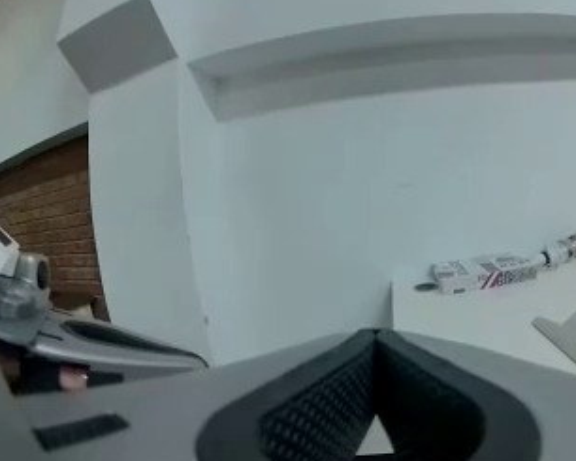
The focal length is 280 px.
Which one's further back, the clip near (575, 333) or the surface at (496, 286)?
The surface at (496, 286)
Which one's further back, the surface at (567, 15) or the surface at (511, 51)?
The surface at (511, 51)
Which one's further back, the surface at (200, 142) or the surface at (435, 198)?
The surface at (200, 142)
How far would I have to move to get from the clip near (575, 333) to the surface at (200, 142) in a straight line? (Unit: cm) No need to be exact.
Roughly 103 cm
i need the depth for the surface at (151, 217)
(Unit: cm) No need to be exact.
Roughly 84 cm
